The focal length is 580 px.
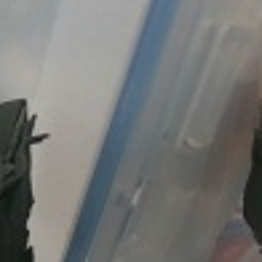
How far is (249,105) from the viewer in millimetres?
99

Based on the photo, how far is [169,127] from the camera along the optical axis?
8.7 cm

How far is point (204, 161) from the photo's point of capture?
0.317ft

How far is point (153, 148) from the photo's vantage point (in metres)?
0.086

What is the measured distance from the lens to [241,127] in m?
0.100
